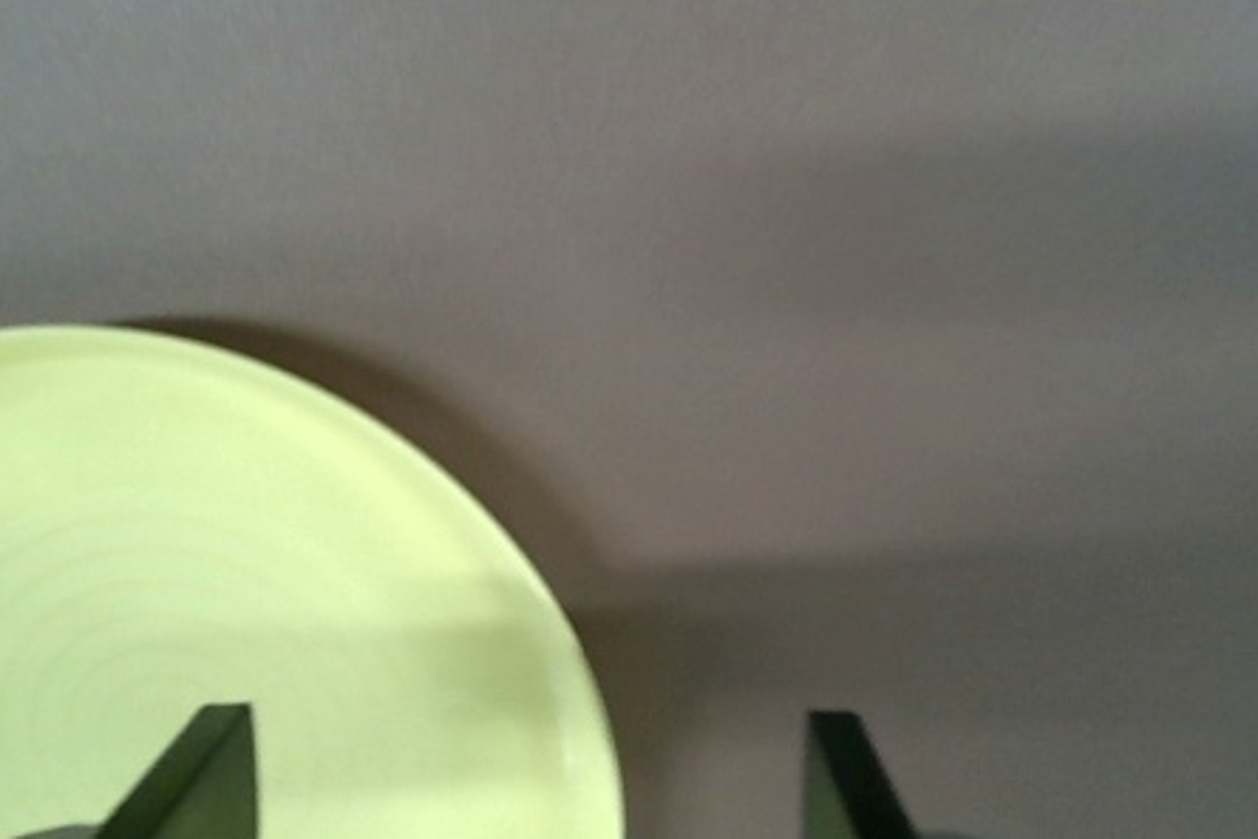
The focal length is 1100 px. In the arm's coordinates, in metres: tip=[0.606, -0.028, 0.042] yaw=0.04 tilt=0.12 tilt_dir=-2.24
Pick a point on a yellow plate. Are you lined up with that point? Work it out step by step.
Yellow plate: pixel (24, 545)
Spot straight below the gripper: (562, 663)
Error right in the picture ≈ -0.102 m
Error up in the picture ≈ 0.016 m
Picture right, in the arm's axes = (cos(yaw), sin(yaw)) = (cos(0.04), sin(0.04)) = (0.999, 0.040)
Picture up, in the arm's axes = (-sin(yaw), cos(yaw)) = (-0.040, 0.999)
Move = error right * picture right + error up * picture up = -0.102 * (0.999, 0.040) + 0.016 * (-0.040, 0.999) = (-0.103, 0.012) m
Goal = tip + move = (0.606, -0.028) + (-0.103, 0.012) = (0.503, -0.016) m
Length of the move = sqrt((-0.103)^2 + 0.012^2) = 0.104 m
Lined up (within 0.02 m)? 0.104 >= 0.02, so no
